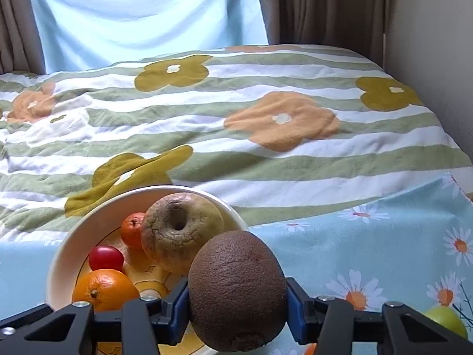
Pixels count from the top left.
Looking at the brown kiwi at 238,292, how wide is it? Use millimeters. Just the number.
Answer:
39
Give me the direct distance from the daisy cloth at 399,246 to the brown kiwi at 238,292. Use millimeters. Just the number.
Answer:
246
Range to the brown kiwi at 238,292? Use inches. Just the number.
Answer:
4.5
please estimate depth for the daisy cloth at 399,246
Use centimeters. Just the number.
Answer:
29.3
